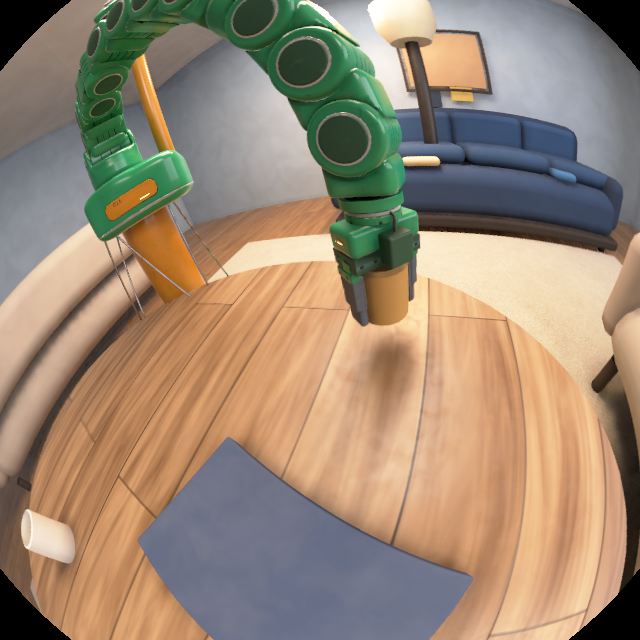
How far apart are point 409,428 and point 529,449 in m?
0.159

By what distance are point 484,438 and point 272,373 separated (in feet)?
1.016

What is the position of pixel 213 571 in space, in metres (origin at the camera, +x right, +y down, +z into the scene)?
(-0.111, 0.263, 0.139)

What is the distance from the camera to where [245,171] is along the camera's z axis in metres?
2.892

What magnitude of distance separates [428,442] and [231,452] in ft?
0.759

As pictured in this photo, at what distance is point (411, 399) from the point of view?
282mm

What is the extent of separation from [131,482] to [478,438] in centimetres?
50.6

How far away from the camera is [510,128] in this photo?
45.09 inches

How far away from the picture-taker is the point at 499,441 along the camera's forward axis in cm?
20.4

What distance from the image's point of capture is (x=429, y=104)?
1088 millimetres

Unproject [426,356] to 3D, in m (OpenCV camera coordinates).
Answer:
(0.151, 0.052, 0.322)

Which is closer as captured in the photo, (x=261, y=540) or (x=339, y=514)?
(x=261, y=540)

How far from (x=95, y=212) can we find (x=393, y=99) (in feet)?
9.140

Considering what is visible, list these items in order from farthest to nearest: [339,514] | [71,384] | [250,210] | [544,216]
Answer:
1. [250,210]
2. [71,384]
3. [544,216]
4. [339,514]

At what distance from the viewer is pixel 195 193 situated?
337.7 cm

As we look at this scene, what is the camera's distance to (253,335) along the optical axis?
0.444 m

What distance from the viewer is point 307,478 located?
23.8 centimetres

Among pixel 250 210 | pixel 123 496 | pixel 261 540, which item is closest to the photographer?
pixel 261 540

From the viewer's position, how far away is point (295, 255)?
65.40 inches

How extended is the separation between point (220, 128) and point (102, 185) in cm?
322.0

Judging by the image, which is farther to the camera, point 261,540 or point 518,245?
point 518,245

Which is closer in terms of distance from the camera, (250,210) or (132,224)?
(132,224)

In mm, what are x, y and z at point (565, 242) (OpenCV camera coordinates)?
(1900, -600, 1131)
